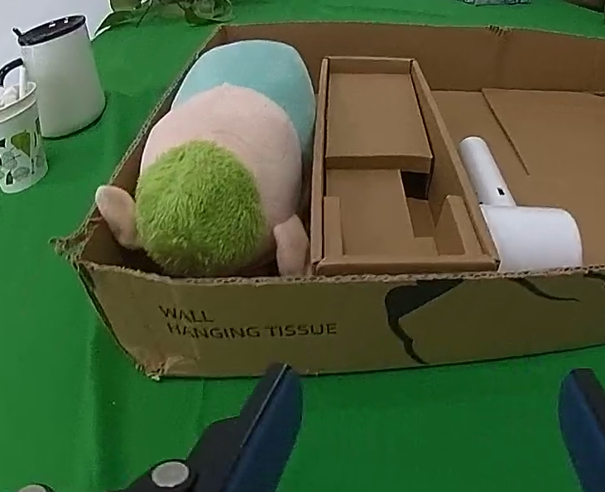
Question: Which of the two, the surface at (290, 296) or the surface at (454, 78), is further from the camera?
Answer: The farther one is the surface at (454, 78).

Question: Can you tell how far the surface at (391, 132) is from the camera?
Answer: Approximately 33.0 cm.

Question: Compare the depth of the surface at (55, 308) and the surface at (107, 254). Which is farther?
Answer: I think the surface at (55, 308).

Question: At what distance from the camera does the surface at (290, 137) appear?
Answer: That's 26.3 cm.

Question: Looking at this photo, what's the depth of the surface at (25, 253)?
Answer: I'd estimate 33.8 cm.

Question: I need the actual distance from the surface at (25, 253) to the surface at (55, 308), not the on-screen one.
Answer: It's about 7.5 cm.

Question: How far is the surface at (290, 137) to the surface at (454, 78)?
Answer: About 29.5 cm apart.

